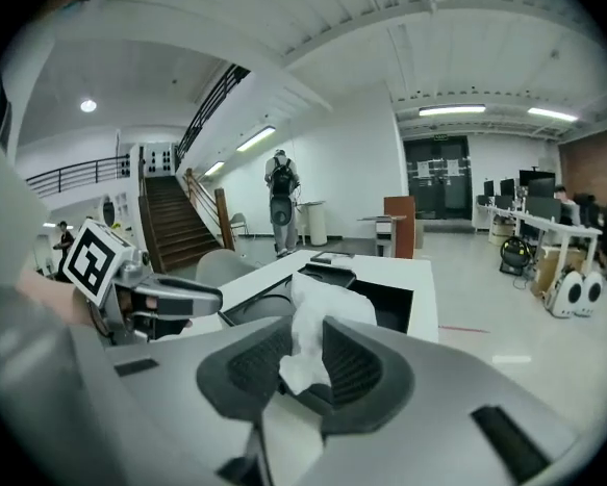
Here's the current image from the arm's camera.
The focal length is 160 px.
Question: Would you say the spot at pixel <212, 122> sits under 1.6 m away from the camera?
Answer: No.

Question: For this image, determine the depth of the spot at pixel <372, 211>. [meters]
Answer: Around 2.587 m.

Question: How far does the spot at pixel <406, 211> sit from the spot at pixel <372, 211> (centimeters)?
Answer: Around 64.1 cm.

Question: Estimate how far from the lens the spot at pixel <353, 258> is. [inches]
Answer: Around 24.8 in.

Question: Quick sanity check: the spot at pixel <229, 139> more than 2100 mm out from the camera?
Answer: Yes.

